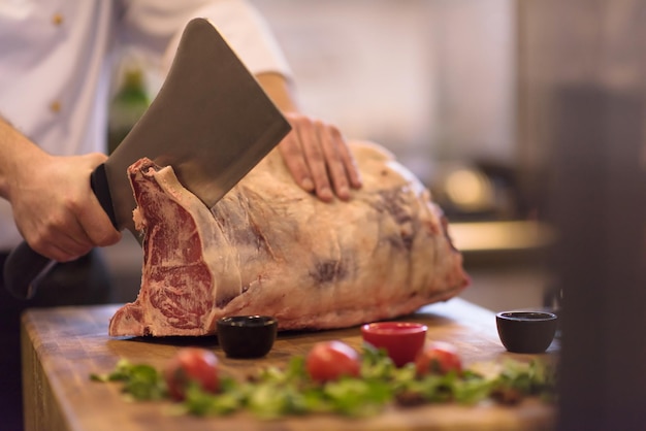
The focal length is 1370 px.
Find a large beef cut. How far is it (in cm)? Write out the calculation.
Position in the image: (286, 251)
Edges: (143, 260), (450, 241)
Span in the image = sqrt((450 - 143)**2 + (260 - 241)**2) = 308 px
Real span ~ 38.5 cm
Distance = focal length * real span / span in the image = 1370 * 38.5 / 308 = 171.2 cm
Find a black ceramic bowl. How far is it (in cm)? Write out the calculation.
Position in the image: (526, 330)
Edges: (497, 328), (555, 332)
Span in the image = sqrt((555 - 497)**2 + (332 - 328)**2) = 58 px
Real span ~ 6.6 cm
Distance = focal length * real span / span in the image = 1370 * 6.6 / 58 = 155.9 cm
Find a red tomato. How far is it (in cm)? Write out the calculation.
Position in the image: (332, 361)
Edges: (305, 363), (358, 360)
Span in the image = sqrt((358 - 305)**2 + (363 - 360)**2) = 53 px
Real span ~ 5.1 cm
Distance = focal length * real span / span in the image = 1370 * 5.1 / 53 = 131.8 cm
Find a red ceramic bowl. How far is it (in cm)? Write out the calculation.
Position in the image: (396, 339)
Edges: (361, 331), (423, 344)
Span in the image = sqrt((423 - 361)**2 + (344 - 331)**2) = 63 px
Real span ~ 6.7 cm
Distance = focal length * real span / span in the image = 1370 * 6.7 / 63 = 145.7 cm
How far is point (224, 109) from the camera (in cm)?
153.7
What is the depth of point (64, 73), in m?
2.035
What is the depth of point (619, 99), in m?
1.003
